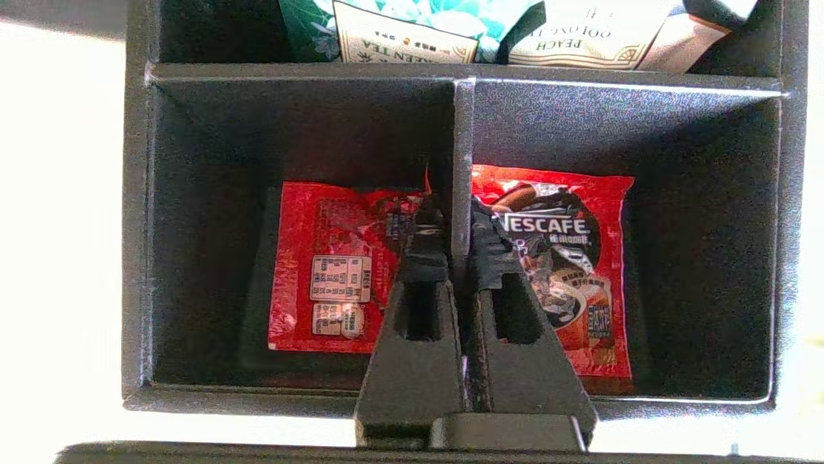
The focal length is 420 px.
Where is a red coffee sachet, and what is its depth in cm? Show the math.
Position in the image: (322, 264)
Endpoints: (335, 351), (352, 189)
Apparent span = √((352 - 335)² + (351 - 189)²) = 163 px
Physical span ≈ 7.4 cm
Distance = focal length × physical span / apparent span = 420 × 7.4 / 163 = 19.1 cm
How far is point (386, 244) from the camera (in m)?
0.192
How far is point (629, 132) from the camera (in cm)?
15.6
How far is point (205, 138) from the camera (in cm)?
15.3
